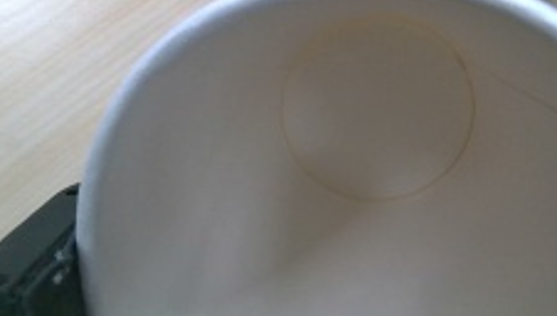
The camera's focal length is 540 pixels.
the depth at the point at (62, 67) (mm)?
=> I'd say 270 millimeters.
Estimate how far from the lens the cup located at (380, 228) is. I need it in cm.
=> Its depth is about 13.2 centimeters.
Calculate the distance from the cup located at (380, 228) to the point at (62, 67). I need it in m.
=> The distance is about 0.202 meters.
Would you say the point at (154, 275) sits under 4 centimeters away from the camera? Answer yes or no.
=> no
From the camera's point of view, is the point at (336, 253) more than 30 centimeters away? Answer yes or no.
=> no
